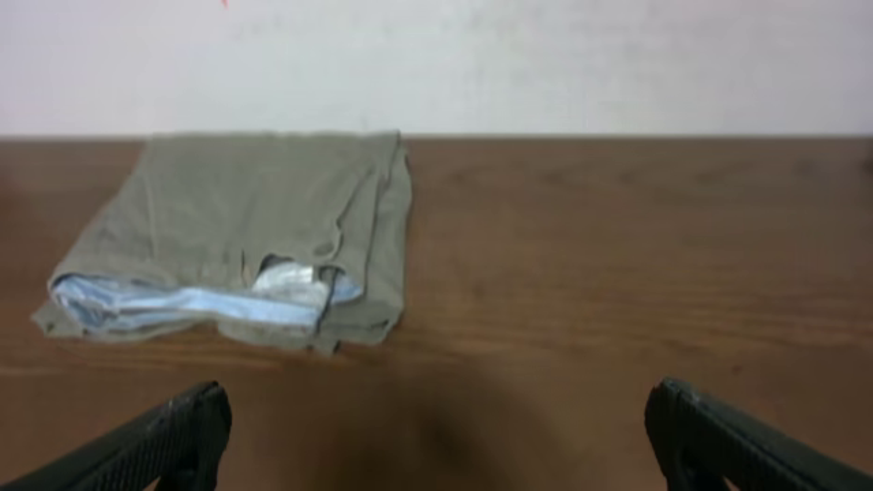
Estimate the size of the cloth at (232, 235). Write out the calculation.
Physical size ~ 25.9 cm
Edge pixels: (85, 229), (404, 244)
Size in the image = sqrt((404 - 85)**2 + (244 - 229)**2) = 319 px
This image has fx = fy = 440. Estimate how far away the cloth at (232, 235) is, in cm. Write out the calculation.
Distance = focal length * physical size / size in the image = 440 * 25.9 / 319 = 35.7 cm
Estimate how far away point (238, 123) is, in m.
0.573
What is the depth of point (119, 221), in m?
0.370
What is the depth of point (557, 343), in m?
0.357
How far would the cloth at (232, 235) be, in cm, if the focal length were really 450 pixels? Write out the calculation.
Distance = focal length * physical size / size in the image = 450 * 25.9 / 319 = 36.5 cm
